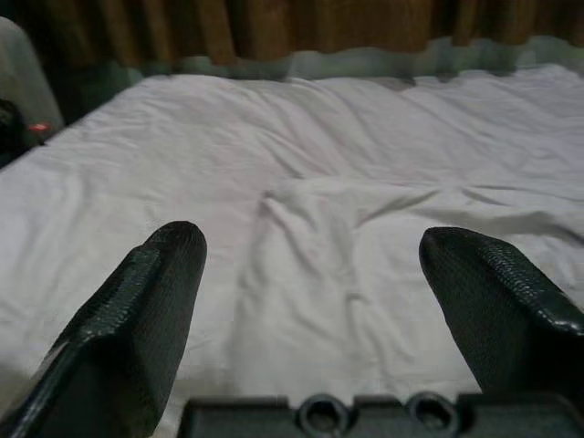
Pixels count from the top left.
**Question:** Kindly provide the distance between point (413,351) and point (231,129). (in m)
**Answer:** The actual distance between point (413,351) and point (231,129) is close to 0.673 m.

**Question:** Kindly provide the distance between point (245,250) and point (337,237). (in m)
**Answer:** The actual distance between point (245,250) and point (337,237) is close to 0.134 m.

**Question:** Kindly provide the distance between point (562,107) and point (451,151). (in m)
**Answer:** The actual distance between point (562,107) and point (451,151) is close to 0.325 m.

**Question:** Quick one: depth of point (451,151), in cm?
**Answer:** From the lens, point (451,151) is about 71.5 cm away.

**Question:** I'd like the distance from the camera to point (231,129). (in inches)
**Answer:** Point (231,129) appears at a camera distance of 34.2 in.

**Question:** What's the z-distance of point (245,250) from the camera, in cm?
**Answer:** Measured from the camera, point (245,250) is 51.2 cm away.

